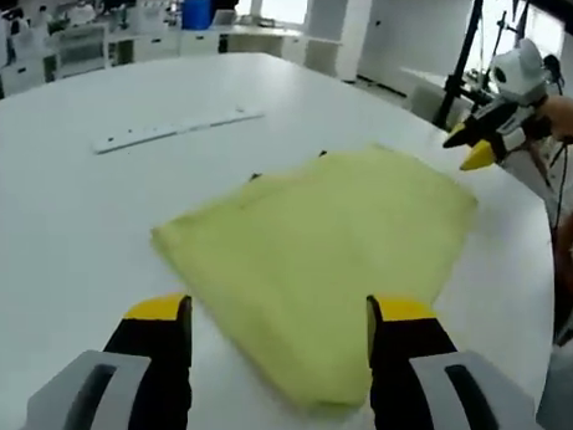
Question: Please verify whether the lens is less than 80 millimetres from pixel x=117, y=295. Return a boolean.
Answer: False

Question: Pixel x=410, y=37: less than 8000 millimetres from camera? Return a boolean.
Answer: True

Question: Report the point-to-point distance between pixel x=264, y=290 and pixel x=105, y=34.
Answer: 2171 millimetres

Question: I want to know how far pixel x=239, y=275 is from the camera.
Answer: 193 millimetres

Question: Which has the lower depth value, pixel x=164, y=132 or pixel x=105, y=34?
Answer: Pixel x=164, y=132

Question: Find the depth of pixel x=141, y=277.
Answer: 176 millimetres

Question: Is pixel x=264, y=290 less than 78 millimetres away from where the picture was taken? Return a boolean.
Answer: False

